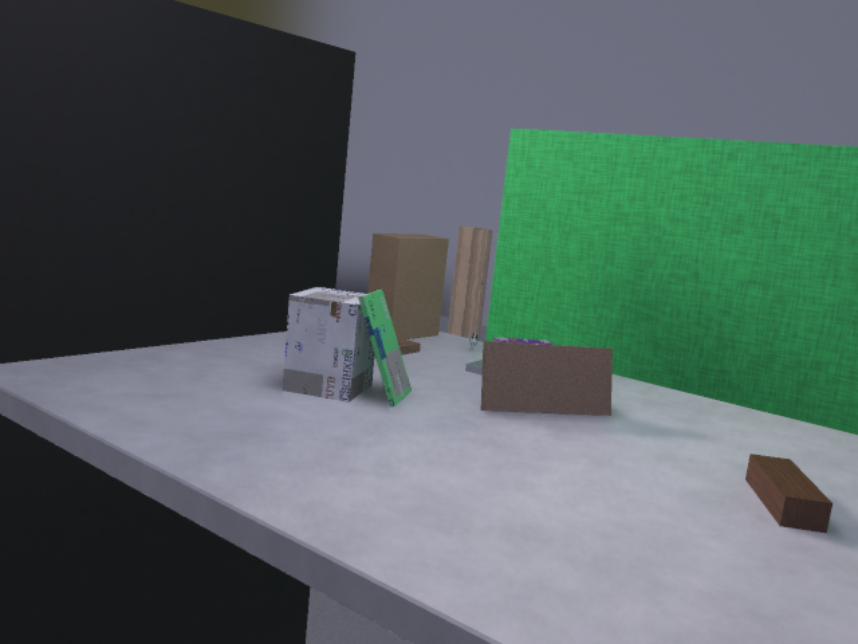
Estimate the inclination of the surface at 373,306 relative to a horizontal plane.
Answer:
around 68 degrees
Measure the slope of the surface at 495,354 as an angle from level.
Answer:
around 74 degrees
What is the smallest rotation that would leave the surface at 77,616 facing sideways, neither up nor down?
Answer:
around 0 degrees
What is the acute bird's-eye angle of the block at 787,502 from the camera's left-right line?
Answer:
around 83 degrees
